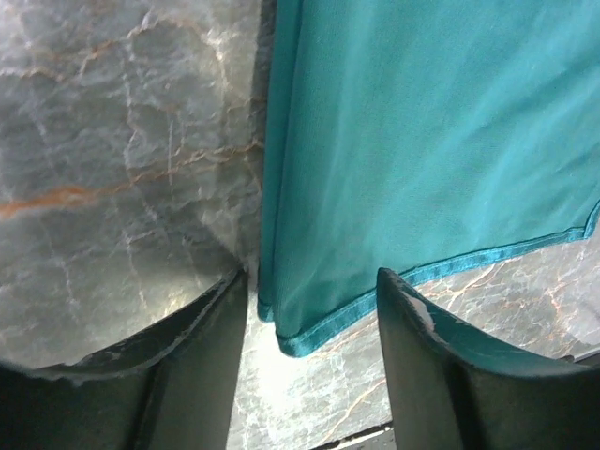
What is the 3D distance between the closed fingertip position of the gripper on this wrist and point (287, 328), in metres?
0.023

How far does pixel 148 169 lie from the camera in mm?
117

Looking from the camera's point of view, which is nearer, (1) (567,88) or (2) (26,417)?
(2) (26,417)

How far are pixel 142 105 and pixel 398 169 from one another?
0.306ft

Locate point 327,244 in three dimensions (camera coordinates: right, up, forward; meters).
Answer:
(0.010, -0.007, 0.152)

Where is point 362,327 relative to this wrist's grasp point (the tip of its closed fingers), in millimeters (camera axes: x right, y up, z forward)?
(28, -33, 57)

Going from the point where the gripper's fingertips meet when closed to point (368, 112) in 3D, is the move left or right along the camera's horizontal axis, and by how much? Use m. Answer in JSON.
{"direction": "right", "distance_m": 0.020}

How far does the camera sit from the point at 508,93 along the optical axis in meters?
0.165

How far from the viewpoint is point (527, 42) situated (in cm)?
15.6

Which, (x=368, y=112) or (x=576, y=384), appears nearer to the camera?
(x=576, y=384)

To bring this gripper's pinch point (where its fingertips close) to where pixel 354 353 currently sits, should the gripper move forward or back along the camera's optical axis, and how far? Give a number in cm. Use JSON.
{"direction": "forward", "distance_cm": 6.6}

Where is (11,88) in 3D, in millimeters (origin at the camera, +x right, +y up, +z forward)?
(-65, 31, 93)

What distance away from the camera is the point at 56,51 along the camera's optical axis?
0.094 metres

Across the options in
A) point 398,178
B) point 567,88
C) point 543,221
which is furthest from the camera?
point 543,221

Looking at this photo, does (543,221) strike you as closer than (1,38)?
No

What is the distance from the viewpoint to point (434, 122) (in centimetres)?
15.3

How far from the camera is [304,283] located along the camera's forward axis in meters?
0.151

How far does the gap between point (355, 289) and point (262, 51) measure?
0.335 ft

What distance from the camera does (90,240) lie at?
0.119 meters

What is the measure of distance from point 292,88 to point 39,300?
0.317 feet

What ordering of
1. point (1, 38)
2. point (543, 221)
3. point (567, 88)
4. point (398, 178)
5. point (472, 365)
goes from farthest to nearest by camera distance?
point (543, 221)
point (567, 88)
point (398, 178)
point (1, 38)
point (472, 365)

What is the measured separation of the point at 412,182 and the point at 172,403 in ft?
0.406

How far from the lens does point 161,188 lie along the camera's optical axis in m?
0.121

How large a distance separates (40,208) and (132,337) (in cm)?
4.8

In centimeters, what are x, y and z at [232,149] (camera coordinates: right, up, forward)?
(-2.1, 2.3, 12.6)

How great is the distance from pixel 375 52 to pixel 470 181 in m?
0.084

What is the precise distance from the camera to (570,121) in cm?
19.9
